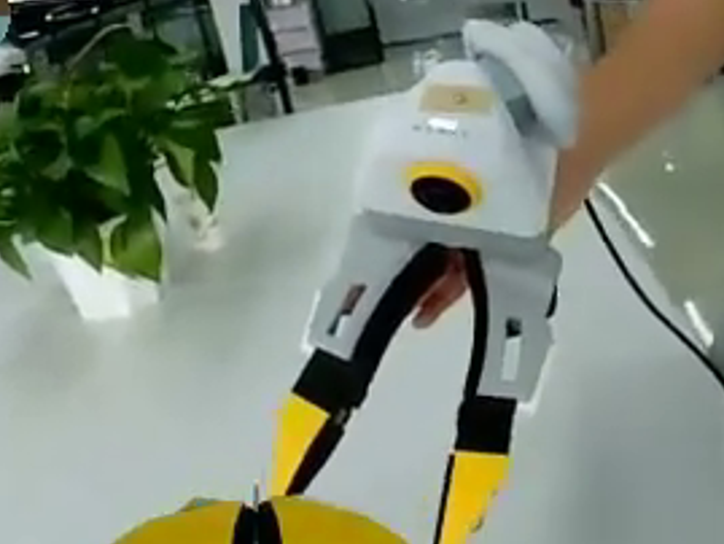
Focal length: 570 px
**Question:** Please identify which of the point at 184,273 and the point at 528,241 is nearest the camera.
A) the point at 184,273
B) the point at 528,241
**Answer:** B

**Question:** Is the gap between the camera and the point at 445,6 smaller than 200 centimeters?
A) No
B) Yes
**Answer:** A

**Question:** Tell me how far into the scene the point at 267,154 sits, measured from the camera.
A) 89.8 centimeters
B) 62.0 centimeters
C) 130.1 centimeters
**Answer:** C

